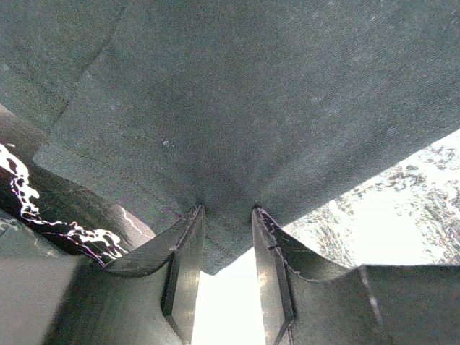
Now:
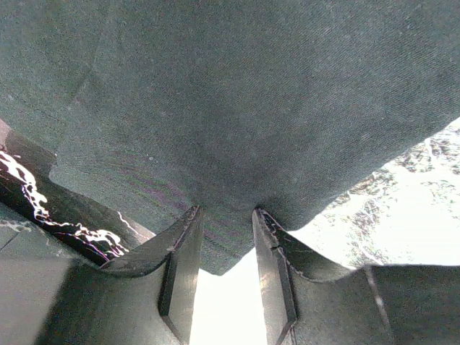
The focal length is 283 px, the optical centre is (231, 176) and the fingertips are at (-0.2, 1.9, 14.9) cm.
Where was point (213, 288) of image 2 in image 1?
[210, 288]
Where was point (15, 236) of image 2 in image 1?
[1, 234]
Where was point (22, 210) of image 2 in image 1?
[7, 206]
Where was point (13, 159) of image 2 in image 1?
[5, 148]
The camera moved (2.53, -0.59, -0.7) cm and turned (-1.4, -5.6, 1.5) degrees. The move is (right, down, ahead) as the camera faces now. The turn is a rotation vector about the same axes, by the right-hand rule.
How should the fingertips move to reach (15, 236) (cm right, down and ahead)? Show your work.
Match in image 1: (1, 234)
Lens distortion: small
Without the rotation = (1, 234) rotated by (1.4, 5.6, -1.5) degrees = (46, 228)
Parallax in x = 46 - 15 = 31 px
Pixels from centre = 46 - 231 = -185 px
Depth = (focal length * move right - pixels from centre * move ahead) / parallax = (283 * 2.53 - (-185) * (-0.7)) / 31 = (715.99 - 129.5) / 31 = 586.49 / 31 = 18.9 cm
Right of the camera: about -14.7 cm
Down from the camera: about 4.1 cm
Offset = (right, down, depth) - fingertips = (-14.7, 4.1, 18.9) - (-0.2, 1.9, 14.9) = (-14.5, 2.2, 4.0) cm
If I closed now, would that point be between the fingertips? no
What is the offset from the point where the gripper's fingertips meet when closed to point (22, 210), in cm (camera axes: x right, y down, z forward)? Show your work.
Match in image 1: (7, 206)
Lens distortion: small
Without the rotation = (7, 206) rotated by (1.4, 5.6, -1.5) degrees = (50, 202)
Parallax in x = 50 - 22 = 28 px
Pixels from centre = 50 - 231 = -181 px
Depth = (focal length * move right - pixels from centre * move ahead) / parallax = (283 * 2.53 - (-181) * (-0.7)) / 28 = (715.99 - 126.7) / 28 = 589.29 / 28 = 21.0 cm
Right of the camera: about -15.8 cm
Down from the camera: about 2.6 cm
Offset = (right, down, depth) - fingertips = (-15.8, 2.6, 21.0) - (-0.2, 1.9, 14.9) = (-15.6, 0.7, 6.1) cm
If I closed now, would that point be between the fingertips? no
